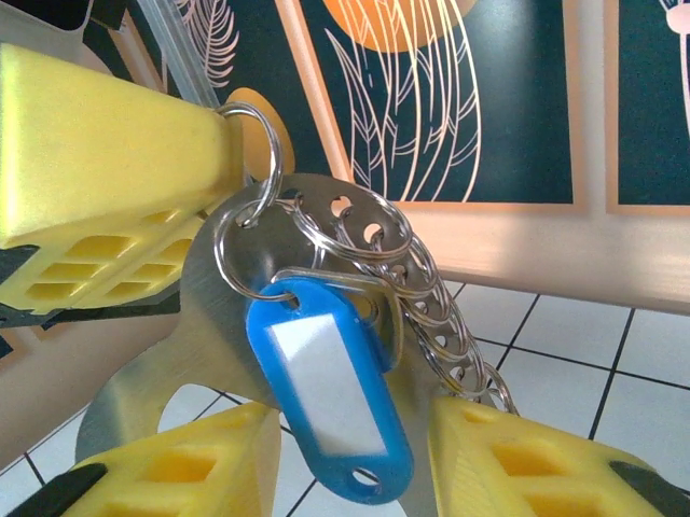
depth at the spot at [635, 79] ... 0.375 m
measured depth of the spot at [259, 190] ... 0.078 m
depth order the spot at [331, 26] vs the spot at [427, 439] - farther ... the spot at [331, 26]
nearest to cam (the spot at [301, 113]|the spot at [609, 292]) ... the spot at [609, 292]
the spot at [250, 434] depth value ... 0.073 m
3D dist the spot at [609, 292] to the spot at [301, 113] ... 0.482 m
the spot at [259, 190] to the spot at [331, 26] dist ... 0.536 m
